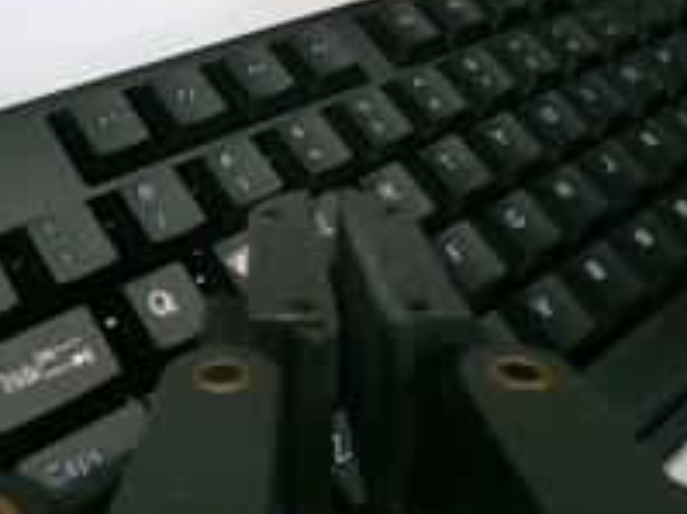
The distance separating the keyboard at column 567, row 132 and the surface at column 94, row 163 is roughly 116 millimeters.
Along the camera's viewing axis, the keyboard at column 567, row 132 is 191 millimeters out.
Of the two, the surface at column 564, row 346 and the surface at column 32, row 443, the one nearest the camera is the surface at column 32, row 443.
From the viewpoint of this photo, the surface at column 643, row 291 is 173 millimeters away.
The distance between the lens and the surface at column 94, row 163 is 141 millimeters.
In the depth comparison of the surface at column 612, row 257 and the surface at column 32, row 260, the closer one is the surface at column 32, row 260.
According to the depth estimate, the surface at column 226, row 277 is 139 millimeters from the camera.
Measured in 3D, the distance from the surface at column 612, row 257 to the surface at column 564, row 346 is 30 millimeters.
